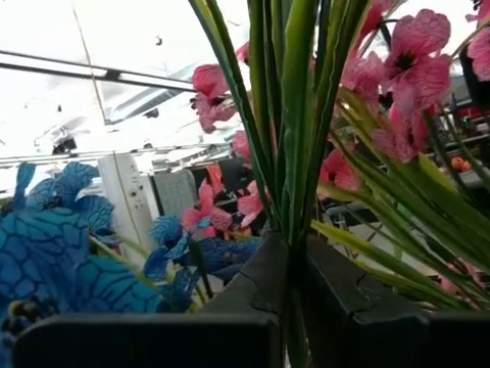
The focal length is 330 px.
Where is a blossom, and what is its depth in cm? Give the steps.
Pixel: (418, 81)
Edges: (386, 61), (449, 63)
Size in the image = √((449 - 386)² + (63 - 61)²) = 63 px
True size ≈ 2.3 cm
Distance = focal length × true size / size in the image = 330 × 2.3 / 63 = 12.0 cm
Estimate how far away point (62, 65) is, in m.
2.56
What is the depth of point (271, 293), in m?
0.07
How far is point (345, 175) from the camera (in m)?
0.16
